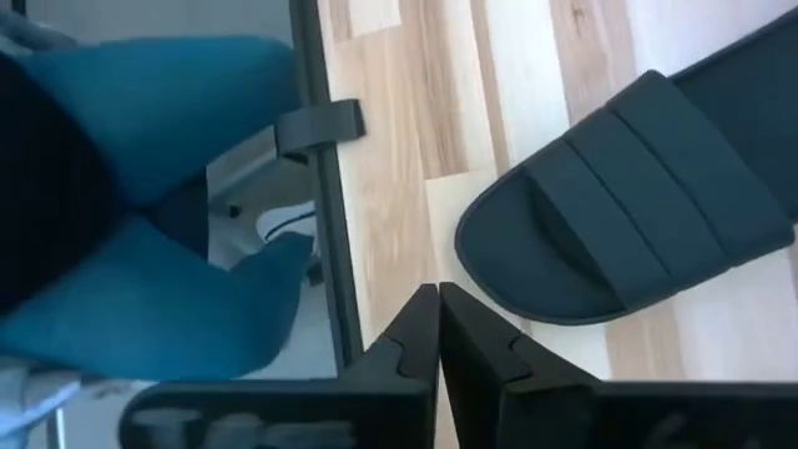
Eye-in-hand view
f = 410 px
Can u tell how long the strap near x=749, y=223 is -> around 85 mm
